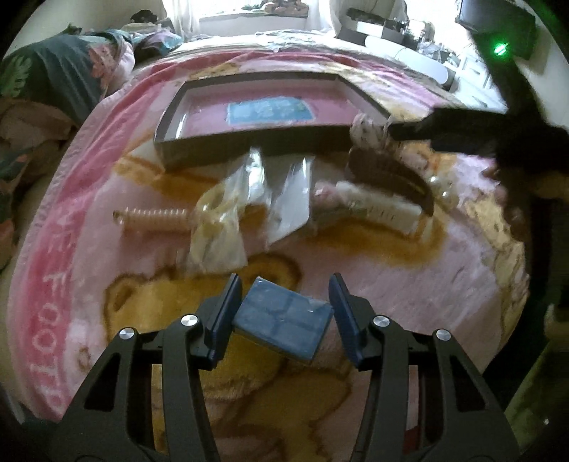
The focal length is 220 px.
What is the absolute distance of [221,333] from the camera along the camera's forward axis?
76mm

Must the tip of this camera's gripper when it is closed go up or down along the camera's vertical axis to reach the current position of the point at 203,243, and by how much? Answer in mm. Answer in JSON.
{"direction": "up", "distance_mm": 23}

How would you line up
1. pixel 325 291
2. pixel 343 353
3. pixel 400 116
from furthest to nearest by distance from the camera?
pixel 400 116 > pixel 325 291 > pixel 343 353

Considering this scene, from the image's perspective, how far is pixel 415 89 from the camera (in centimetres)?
48.8

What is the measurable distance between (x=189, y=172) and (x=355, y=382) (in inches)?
9.29

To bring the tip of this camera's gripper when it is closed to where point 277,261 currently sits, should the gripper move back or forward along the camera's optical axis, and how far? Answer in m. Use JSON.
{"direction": "forward", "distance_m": 0.020}

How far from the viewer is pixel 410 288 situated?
140 mm

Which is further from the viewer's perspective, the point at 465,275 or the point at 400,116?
the point at 400,116

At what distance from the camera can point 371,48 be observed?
1.596m

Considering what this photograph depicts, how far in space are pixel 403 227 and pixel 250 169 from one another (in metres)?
0.140

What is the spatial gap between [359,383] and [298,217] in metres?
0.117

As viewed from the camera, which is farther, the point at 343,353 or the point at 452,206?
the point at 452,206

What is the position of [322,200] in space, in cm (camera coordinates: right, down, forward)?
(2.7, -1.8, 15.4)

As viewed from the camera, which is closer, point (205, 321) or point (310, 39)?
point (205, 321)

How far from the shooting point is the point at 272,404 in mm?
96

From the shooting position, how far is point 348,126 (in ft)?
0.705

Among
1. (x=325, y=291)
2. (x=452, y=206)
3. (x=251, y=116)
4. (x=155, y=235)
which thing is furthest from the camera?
(x=251, y=116)

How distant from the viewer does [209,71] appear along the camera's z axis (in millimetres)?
442

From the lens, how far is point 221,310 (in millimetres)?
83

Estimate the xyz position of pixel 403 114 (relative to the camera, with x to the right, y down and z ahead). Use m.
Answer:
(0.234, -0.219, 0.344)

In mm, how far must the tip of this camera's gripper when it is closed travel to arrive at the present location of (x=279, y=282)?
11

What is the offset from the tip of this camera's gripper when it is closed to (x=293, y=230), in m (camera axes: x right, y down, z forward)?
(0.007, -0.032, 0.011)

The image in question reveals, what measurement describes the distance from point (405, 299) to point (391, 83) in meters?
0.618

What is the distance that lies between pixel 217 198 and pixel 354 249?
111 mm

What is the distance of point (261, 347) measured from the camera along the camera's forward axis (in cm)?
11.5

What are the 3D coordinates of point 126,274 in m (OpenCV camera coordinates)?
(-0.124, 0.038, 0.137)

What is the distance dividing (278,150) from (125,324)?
0.711 feet
